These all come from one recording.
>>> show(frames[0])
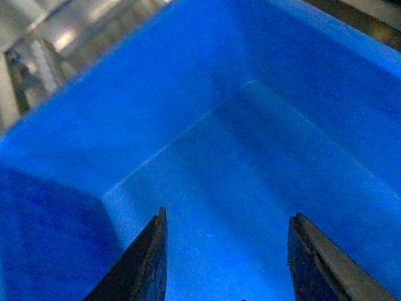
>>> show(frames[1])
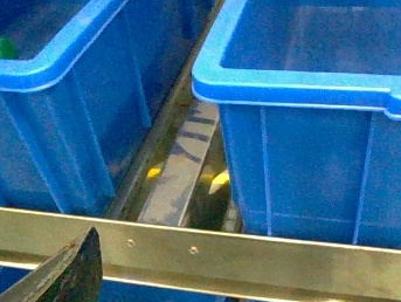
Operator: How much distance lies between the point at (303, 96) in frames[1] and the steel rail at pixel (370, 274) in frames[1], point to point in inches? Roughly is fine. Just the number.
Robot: 6
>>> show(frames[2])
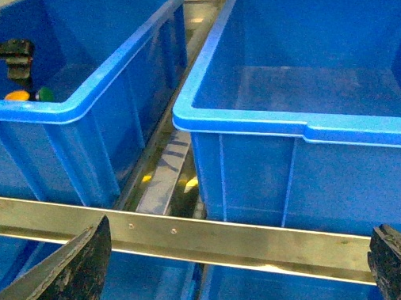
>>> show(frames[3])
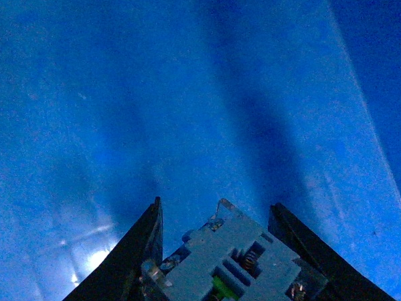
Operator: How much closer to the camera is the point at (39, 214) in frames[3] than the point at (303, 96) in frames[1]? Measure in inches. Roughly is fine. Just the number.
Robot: 4
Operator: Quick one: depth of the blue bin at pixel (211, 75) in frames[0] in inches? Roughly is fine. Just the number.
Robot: 17
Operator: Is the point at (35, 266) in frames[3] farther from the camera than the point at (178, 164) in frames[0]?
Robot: no
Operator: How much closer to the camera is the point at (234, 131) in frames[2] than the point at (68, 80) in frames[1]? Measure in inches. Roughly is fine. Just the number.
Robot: 3
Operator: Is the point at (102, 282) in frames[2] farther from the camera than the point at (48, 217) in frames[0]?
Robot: no
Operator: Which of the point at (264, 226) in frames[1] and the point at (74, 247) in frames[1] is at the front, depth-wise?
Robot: point at (74, 247) in frames[1]
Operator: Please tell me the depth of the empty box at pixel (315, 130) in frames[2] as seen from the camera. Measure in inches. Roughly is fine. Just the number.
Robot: 10
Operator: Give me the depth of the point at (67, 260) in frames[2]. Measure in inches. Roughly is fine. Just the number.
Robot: 3
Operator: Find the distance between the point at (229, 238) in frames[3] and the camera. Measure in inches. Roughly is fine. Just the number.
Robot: 3
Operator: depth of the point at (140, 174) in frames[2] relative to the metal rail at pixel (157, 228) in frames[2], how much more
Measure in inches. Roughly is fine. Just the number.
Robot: 4
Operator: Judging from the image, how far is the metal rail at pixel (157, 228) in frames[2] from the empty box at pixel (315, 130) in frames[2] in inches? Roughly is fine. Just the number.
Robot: 9
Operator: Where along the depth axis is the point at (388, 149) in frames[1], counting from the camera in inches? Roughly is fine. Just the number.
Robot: 11
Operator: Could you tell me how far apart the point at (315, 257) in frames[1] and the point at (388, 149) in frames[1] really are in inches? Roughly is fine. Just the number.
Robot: 4
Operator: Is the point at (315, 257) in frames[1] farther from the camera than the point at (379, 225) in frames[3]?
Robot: yes
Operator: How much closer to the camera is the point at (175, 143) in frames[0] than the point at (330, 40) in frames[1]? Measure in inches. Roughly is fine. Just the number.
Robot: 8
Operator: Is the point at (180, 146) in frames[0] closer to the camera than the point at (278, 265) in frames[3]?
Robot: no
